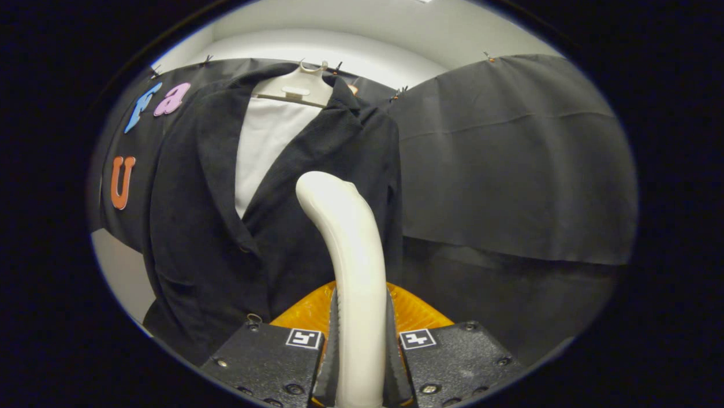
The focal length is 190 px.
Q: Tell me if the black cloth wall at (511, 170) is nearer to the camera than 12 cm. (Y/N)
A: N
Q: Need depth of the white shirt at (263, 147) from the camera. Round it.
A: Roughly 20 cm
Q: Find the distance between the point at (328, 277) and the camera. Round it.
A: Roughly 20 cm
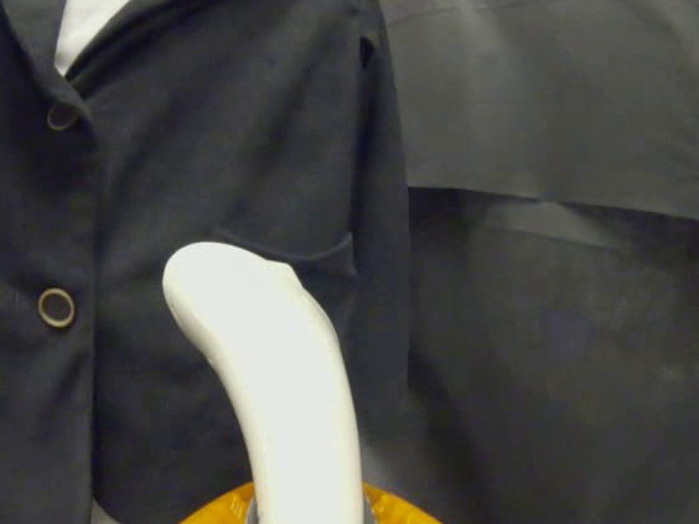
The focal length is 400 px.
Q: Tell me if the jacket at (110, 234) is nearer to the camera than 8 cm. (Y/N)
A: N
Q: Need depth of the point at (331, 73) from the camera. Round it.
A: Roughly 22 cm
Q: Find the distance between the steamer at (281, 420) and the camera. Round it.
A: Roughly 10 cm
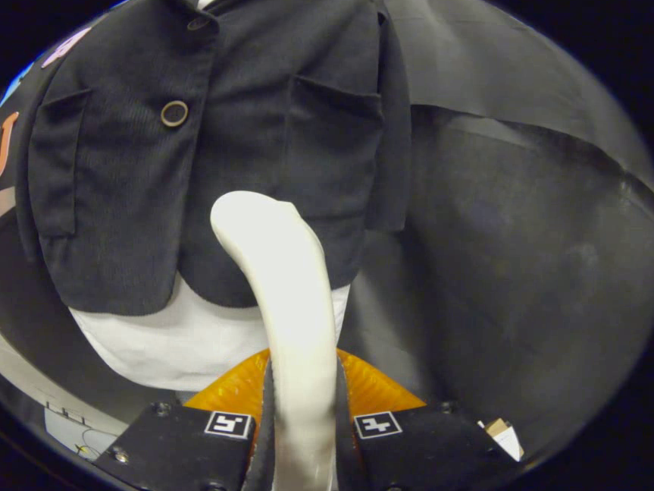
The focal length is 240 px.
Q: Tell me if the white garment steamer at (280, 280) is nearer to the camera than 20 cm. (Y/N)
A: Y
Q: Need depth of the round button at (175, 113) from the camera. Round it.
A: Roughly 11 cm
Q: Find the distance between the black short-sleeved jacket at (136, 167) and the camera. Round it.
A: Roughly 11 cm
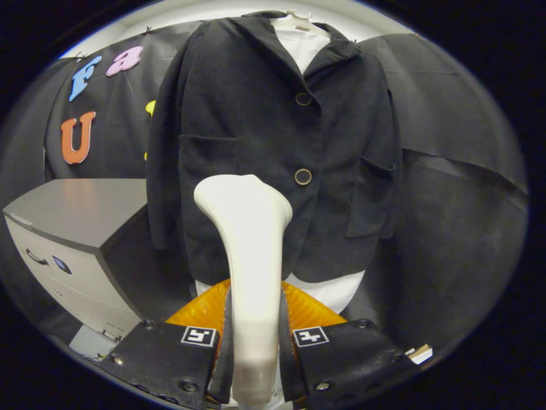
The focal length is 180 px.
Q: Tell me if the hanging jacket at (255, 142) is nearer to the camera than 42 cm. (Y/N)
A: Y
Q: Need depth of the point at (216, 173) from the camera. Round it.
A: Roughly 21 cm
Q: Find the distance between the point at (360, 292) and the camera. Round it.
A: Roughly 64 cm
